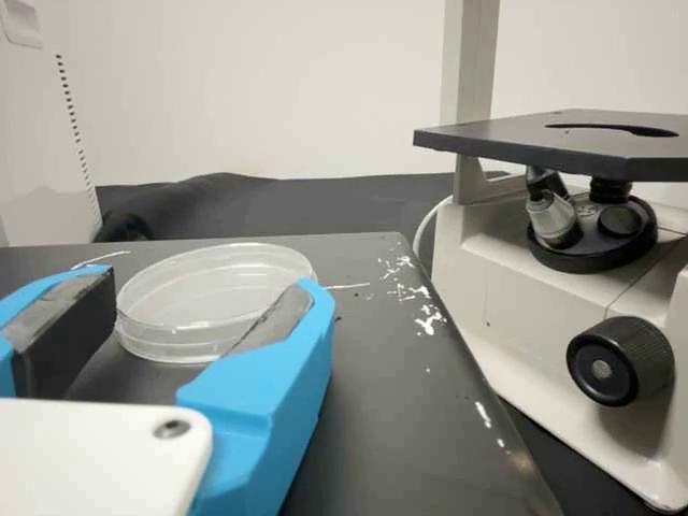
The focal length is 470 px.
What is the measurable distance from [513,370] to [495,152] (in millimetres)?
161

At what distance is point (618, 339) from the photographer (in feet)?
0.836

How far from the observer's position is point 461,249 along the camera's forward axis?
1.262 feet

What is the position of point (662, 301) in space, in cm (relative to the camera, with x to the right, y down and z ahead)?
(18.3, 2.6, 27.3)

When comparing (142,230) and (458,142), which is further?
(142,230)

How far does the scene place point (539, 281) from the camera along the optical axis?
32.1 centimetres

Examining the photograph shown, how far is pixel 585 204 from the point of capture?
32.8 cm

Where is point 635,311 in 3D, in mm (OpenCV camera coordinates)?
(168, 31, 273)

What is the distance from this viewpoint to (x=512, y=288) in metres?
0.343

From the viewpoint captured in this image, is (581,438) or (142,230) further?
(142,230)

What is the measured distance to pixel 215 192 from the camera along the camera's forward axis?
0.711 meters

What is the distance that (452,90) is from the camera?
396mm

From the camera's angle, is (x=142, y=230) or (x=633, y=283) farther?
(x=142, y=230)

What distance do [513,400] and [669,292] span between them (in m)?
0.122

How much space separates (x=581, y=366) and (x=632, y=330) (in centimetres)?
3.4

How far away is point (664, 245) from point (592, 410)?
0.383 feet

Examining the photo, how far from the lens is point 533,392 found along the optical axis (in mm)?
332

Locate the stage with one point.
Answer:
[560, 135]

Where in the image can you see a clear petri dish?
[203,290]
